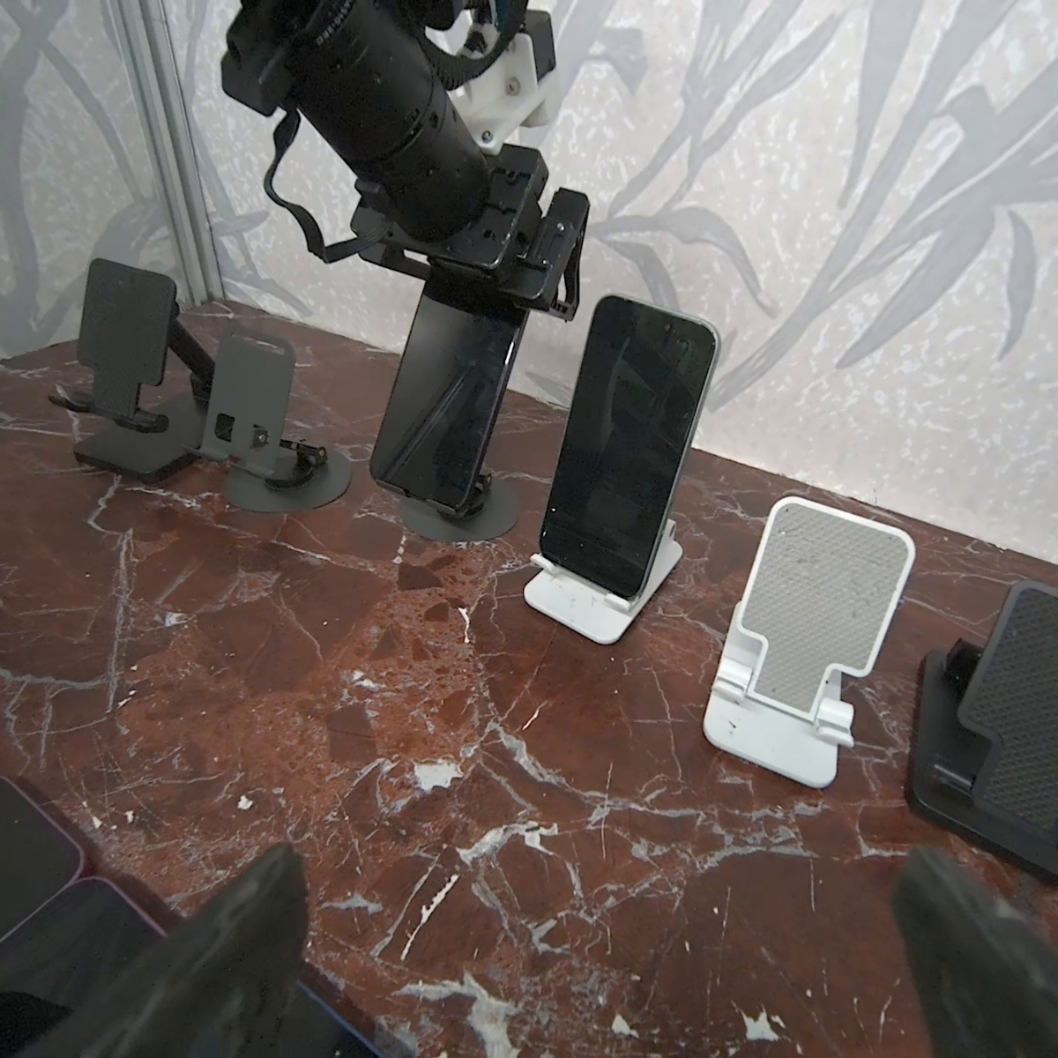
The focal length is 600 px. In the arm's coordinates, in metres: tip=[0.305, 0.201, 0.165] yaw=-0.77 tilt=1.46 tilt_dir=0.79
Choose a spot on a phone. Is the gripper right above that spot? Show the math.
Phone: pixel (647, 361)
Going straight down, the gripper lands: below the picture
Error right in the picture ~ 0.023 m
Error up in the picture ~ 0.252 m
Picture right, in the arm's axes = (cos(yaw), sin(yaw)) = (cos(-0.77), sin(-0.77)) = (0.718, -0.696)
Picture up, in the arm's axes = (-sin(yaw), cos(yaw)) = (0.696, 0.718)
Move = error right * picture right + error up * picture up = 0.023 * (0.718, -0.696) + 0.252 * (0.696, 0.718) = (0.192, 0.165) m
New position = tip + move = (0.305, 0.201) + (0.192, 0.165) = (0.497, 0.366) m
Length of the move = sqrt(0.192**2 + 0.165**2) = 0.253 m
Lined up (within 0.02 m)? 0.253 >= 0.02, so no
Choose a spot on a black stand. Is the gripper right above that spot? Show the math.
Black stand: pixel (1047, 714)
Going straight down, the gripper lands: below the picture
Error right in the picture ~ 0.201 m
Error up in the picture ~ 0.126 m
Picture right, in the arm's axes = (cos(yaw), sin(yaw)) = (cos(-0.77), sin(-0.77)) = (0.718, -0.696)
Picture up, in the arm's axes = (-sin(yaw), cos(yaw)) = (0.696, 0.718)
Move = error right * picture right + error up * picture up = 0.201 * (0.718, -0.696) + 0.126 * (0.696, 0.718) = (0.232, -0.049) m
New position = tip + move = (0.305, 0.201) + (0.232, -0.049) = (0.537, 0.152) m
Length of the move = sqrt(0.232**2 + (-0.049)**2) = 0.237 m
Lined up (within 0.02 m)? 0.237 >= 0.02, so no
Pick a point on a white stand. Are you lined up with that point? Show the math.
White stand: pixel (565, 597)
Going straight down, the gripper lands: below the picture
Error right in the picture ~ -0.011 m
Error up in the picture ~ 0.230 m
Picture right, in the arm's axes = (cos(yaw), sin(yaw)) = (cos(-0.77), sin(-0.77)) = (0.718, -0.696)
Picture up, in the arm's axes = (-sin(yaw), cos(yaw)) = (0.696, 0.718)
Move = error right * picture right + error up * picture up = -0.011 * (0.718, -0.696) + 0.230 * (0.696, 0.718) = (0.152, 0.173) m
New position = tip + move = (0.305, 0.201) + (0.152, 0.173) = (0.457, 0.374) m
Length of the move = sqrt(0.152**2 + 0.173**2) = 0.230 m
Lined up (within 0.02 m)? 0.230 >= 0.02, so no
